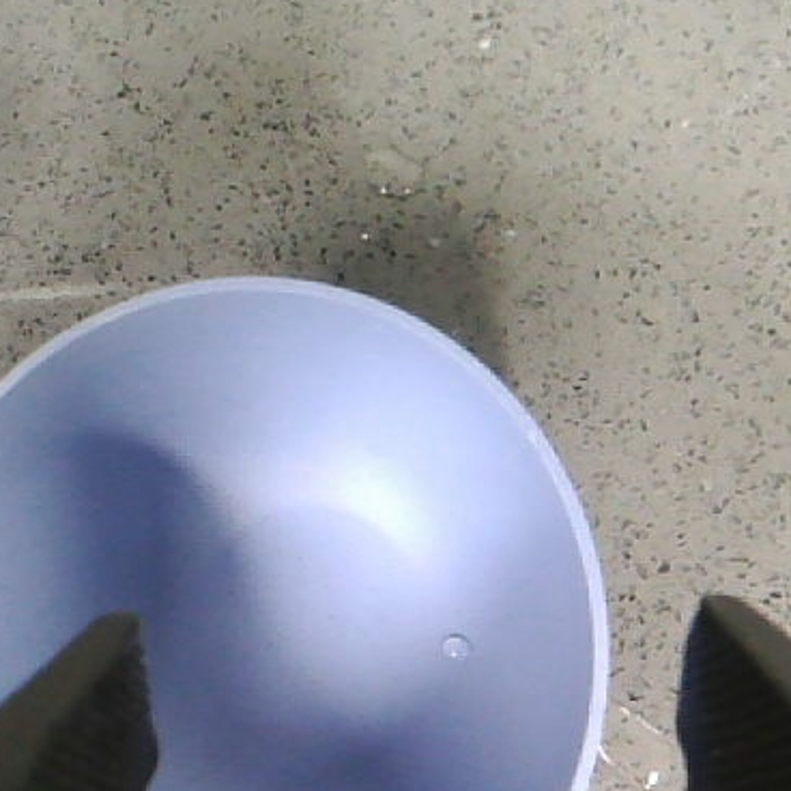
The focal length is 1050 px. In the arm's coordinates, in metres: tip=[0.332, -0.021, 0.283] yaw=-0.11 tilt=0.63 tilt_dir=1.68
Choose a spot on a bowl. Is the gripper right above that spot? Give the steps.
Bowl: pixel (274, 467)
Going straight down, the gripper lands at: (510, 673)
Error right in the image: about -0.061 m
Error up in the image: about 0.054 m
Image right, in the arm's axes = (cos(yaw), sin(yaw)) = (cos(-0.11), sin(-0.11)) = (0.994, -0.110)
Image up, in the arm's axes = (-sin(yaw), cos(yaw)) = (0.110, 0.994)
Move = error right * image right + error up * image up = -0.061 * (0.994, -0.110) + 0.054 * (0.110, 0.994) = (-0.055, 0.060) m
Goal = tip + move = (0.332, -0.021) + (-0.055, 0.060) = (0.277, 0.039) m
Length of the move = sqrt((-0.055)^2 + 0.060^2) = 0.081 m
Lined up (within 0.02 m)? 0.081 >= 0.02, so no
